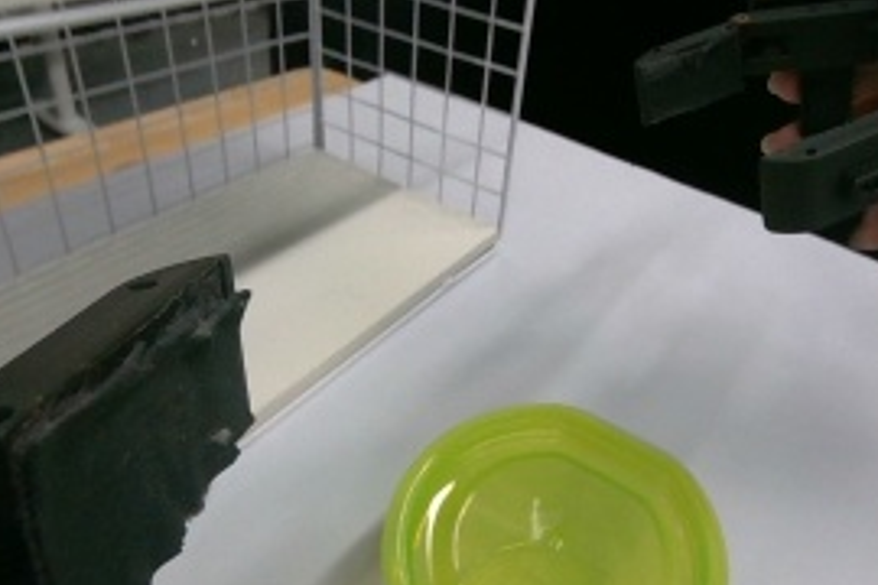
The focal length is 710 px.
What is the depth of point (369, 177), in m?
0.470
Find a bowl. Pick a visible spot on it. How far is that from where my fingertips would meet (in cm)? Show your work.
Where the fingertips would meet: pixel (587, 300), depth ≈ 11.2 cm
Bowl: pixel (557, 537), depth ≈ 21.9 cm
Forward = object depth − fingertip depth = 21.9 − 11.2 = 10.7 cm
Right of the fingertips ≈ 0.1 cm
Down from the fingertips ≈ 8.1 cm
Total distance = √(forward² + right² + down²) = √(10.7² + 0.1² + 8.1²) = 13.4 cm
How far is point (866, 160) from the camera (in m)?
0.177
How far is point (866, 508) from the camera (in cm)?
31.8
